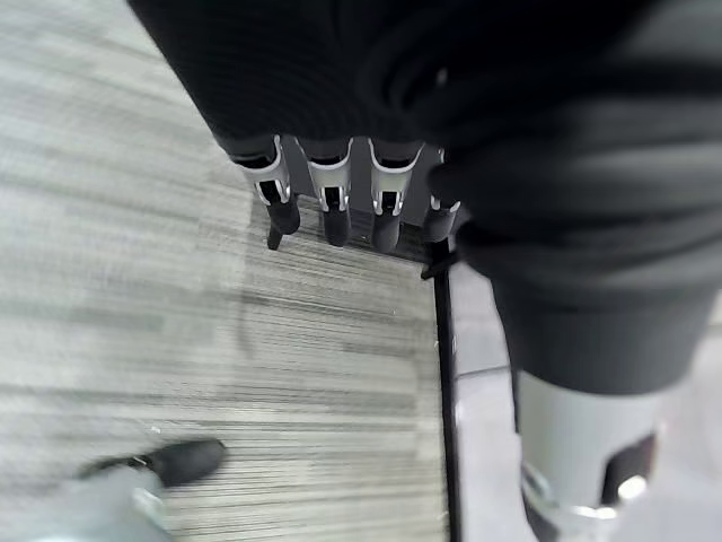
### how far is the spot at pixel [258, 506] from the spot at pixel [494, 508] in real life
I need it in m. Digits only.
0.382

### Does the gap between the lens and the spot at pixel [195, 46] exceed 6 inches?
No.

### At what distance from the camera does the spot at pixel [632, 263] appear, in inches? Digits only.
2.4

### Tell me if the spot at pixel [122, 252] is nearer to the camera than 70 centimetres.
Yes.

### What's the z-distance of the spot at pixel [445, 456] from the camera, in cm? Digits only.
70.8

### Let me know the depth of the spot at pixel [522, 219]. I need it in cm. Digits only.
6.6

